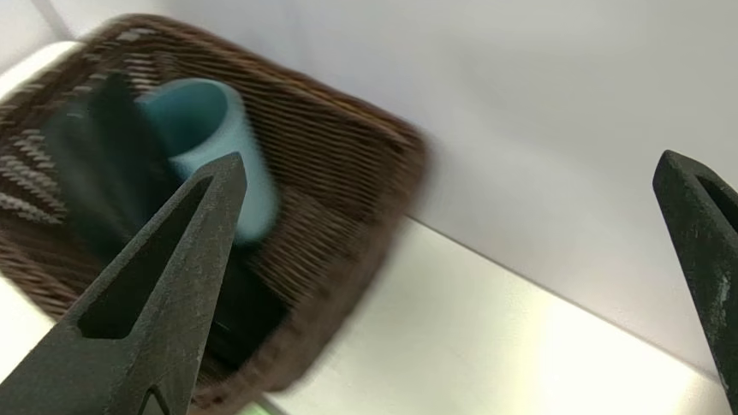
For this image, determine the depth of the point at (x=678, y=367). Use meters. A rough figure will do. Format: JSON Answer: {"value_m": 0.33}
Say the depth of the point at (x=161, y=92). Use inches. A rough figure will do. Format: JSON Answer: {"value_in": 14}
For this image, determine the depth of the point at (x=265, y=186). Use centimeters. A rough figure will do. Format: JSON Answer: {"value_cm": 41}
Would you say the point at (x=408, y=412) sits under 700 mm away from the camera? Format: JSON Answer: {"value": true}
